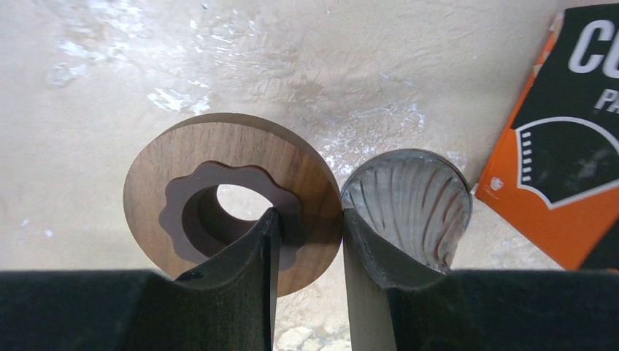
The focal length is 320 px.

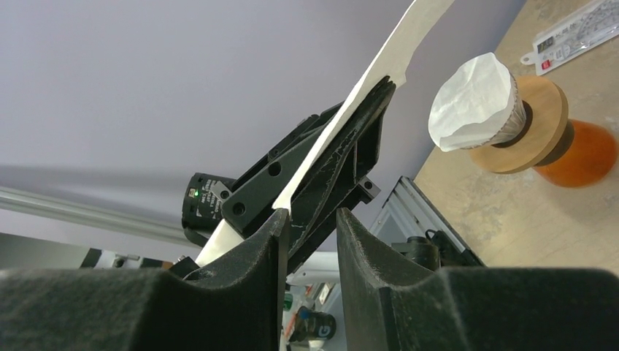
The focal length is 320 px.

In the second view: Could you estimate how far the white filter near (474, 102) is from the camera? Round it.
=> The distance from the camera to the white filter near (474, 102) comes out to 14 inches.
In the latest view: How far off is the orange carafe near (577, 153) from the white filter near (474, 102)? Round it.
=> As the crow flies, the white filter near (474, 102) to the orange carafe near (577, 153) is 6 inches.
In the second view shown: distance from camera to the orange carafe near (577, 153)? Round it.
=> The picture puts the orange carafe near (577, 153) at a depth of 15 inches.
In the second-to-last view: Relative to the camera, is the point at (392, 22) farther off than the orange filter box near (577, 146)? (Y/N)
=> Y
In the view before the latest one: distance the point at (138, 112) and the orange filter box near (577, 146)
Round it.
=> In the real scene, the point at (138, 112) and the orange filter box near (577, 146) are separated by 11 inches, point to point.
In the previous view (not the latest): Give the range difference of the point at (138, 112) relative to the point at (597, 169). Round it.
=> The point at (138, 112) is more remote from the camera than the point at (597, 169) by 3 inches.
